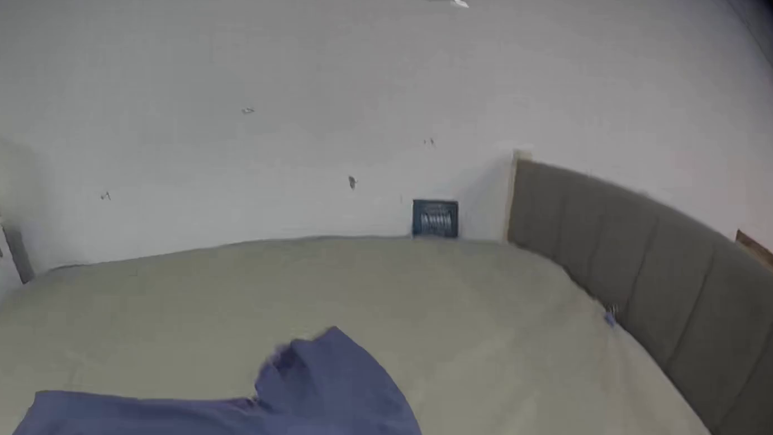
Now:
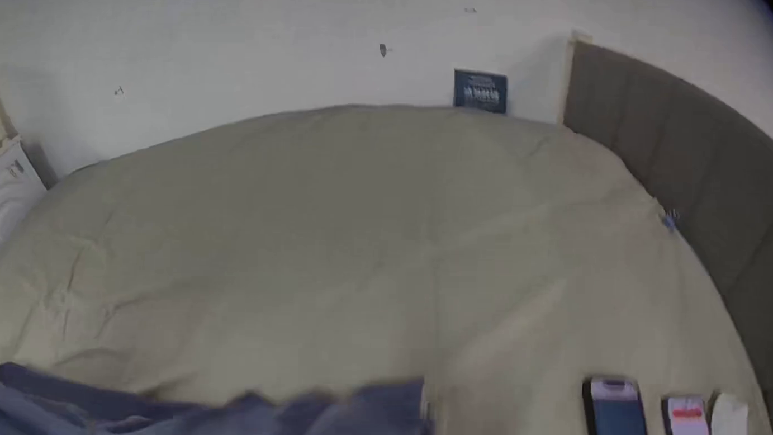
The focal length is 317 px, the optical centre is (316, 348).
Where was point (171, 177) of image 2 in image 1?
[161, 299]
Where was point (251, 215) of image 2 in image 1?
[257, 353]
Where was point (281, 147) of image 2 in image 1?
[269, 280]
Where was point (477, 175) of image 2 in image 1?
[449, 310]
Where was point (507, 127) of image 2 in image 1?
[464, 253]
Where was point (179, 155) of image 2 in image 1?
[164, 274]
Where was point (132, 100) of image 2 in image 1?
[116, 208]
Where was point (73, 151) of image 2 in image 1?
[52, 248]
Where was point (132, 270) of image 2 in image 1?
[139, 398]
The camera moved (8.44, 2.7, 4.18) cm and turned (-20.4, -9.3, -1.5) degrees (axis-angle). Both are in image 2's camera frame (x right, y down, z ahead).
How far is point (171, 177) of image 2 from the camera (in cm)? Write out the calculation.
In image 1: (161, 299)
Lens distortion: too large to triangulate
Depth by eye ~ 62.4 cm
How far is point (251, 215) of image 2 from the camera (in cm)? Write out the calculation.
In image 1: (257, 353)
Lens distortion: too large to triangulate
Depth by eye ~ 44.4 cm
